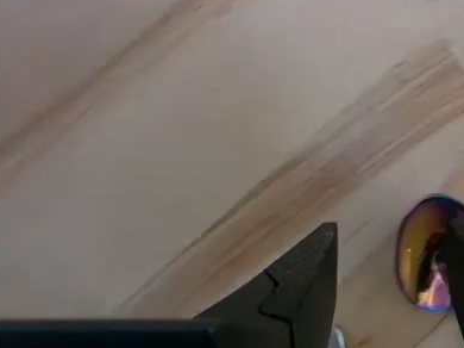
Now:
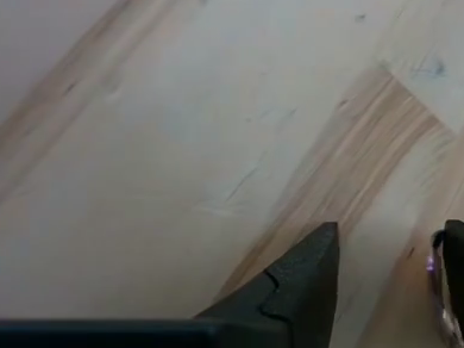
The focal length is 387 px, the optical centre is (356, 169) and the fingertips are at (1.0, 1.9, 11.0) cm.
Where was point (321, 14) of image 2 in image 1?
out of view
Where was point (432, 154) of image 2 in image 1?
out of view
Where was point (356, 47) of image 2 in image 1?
[422, 21]
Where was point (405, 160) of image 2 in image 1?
[444, 128]
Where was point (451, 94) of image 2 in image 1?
out of view
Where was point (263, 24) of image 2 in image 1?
out of view
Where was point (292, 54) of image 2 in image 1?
[363, 16]
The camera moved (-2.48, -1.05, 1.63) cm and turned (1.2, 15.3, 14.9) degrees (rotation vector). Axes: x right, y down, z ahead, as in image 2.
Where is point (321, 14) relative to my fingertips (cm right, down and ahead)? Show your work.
Same point in image 1: out of view, so can't triangulate
Depth by eye ≈ 10.6 cm
Right of the camera = (x − centre x) × depth / focal length = (321 − 356) × 10.6 / 387 = -1.0 cm
Down from the camera = (y − centre y) × depth / focal length = (14 − 169) × 10.6 / 387 = -4.2 cm
Offset = (right, down, depth) − fingertips = (-1.0, -4.2, 10.6) − (1.0, 1.9, 11.0) = (-2.0, -6.1, -0.4) cm
Between the fingers? no
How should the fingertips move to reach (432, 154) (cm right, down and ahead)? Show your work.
Same point in image 1: out of view, so can't triangulate
Depth by eye ≈ 12.4 cm
Right of the camera = (x − centre x) × depth / focal length = (432 − 356) × 12.4 / 387 = 2.4 cm
Down from the camera = (y − centre y) × depth / focal length = (154 − 169) × 12.4 / 387 = -0.5 cm
Offset = (right, down, depth) − fingertips = (2.4, -0.5, 12.4) − (1.0, 1.9, 11.0) = (1.4, -2.4, 1.4) cm
Between the fingers? no
